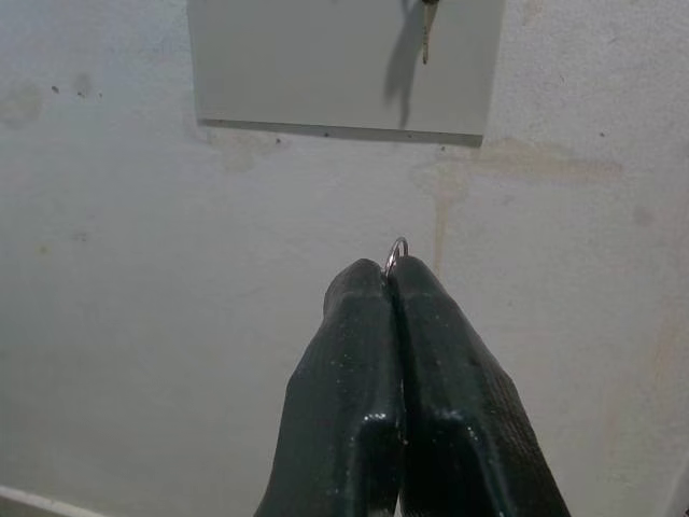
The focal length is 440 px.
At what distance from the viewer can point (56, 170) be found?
0.568 meters

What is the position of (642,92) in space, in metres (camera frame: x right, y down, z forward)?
(0.256, -0.138, 0.371)

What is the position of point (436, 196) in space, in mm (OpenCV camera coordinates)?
(97, -59, 448)

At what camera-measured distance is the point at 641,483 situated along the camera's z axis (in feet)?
1.654

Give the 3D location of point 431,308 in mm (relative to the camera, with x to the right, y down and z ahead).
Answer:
(15, 9, 73)

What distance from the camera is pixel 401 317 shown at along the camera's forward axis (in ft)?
0.243

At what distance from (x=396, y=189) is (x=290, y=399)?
408mm

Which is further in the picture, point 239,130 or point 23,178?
point 23,178

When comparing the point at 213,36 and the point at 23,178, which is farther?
the point at 23,178

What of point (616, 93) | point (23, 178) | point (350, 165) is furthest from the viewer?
point (23, 178)

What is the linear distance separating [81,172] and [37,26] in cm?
16.6

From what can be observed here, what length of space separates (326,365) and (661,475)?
1.997ft

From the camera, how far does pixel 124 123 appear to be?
51.6 cm

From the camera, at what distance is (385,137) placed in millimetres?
438

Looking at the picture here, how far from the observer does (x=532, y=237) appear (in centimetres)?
43.8

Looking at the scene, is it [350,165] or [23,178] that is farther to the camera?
[23,178]

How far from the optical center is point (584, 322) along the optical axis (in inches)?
17.92

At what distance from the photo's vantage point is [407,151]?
0.438 meters

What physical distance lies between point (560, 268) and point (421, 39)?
0.260m

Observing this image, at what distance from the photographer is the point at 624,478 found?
50.8 cm

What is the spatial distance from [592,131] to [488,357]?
0.402m

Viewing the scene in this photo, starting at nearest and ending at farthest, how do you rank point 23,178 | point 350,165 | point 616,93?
point 616,93, point 350,165, point 23,178

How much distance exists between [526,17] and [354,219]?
24.3 cm
